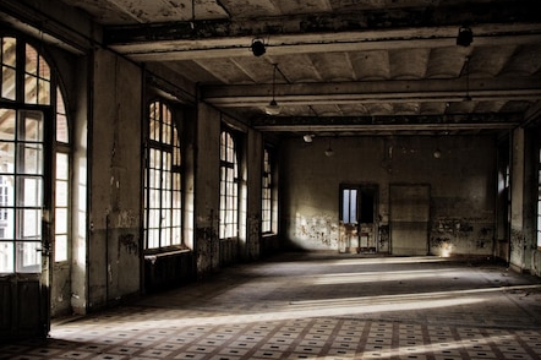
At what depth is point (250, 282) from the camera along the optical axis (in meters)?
11.1

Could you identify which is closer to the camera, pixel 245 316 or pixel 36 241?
pixel 36 241

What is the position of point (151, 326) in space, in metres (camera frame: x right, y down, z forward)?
(-1.44, 1.77, 6.74)

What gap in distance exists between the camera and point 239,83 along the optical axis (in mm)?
11587

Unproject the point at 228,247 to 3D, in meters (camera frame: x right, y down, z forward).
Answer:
(-1.04, 1.68, 13.94)

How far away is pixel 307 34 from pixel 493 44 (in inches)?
95.9

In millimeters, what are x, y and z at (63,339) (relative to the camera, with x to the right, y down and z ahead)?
(-2218, 1708, 5926)

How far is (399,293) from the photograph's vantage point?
995 cm

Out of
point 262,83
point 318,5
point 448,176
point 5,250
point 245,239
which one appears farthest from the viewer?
point 448,176

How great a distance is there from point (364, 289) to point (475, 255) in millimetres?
8804

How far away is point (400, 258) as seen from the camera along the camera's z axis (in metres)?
16.8

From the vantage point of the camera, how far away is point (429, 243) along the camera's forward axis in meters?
18.1

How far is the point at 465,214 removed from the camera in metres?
17.9

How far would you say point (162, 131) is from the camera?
34.2 feet

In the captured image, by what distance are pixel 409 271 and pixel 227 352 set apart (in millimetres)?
8722

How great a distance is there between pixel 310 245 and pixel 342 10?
40.7ft

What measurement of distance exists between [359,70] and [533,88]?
3.21 m

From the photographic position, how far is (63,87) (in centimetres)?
725

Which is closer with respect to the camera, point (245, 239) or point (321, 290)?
point (321, 290)

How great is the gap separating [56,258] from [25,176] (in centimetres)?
149

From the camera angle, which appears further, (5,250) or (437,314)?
(437,314)

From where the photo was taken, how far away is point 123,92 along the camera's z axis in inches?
328

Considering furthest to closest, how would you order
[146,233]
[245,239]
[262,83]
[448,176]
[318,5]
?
[448,176]
[245,239]
[262,83]
[146,233]
[318,5]
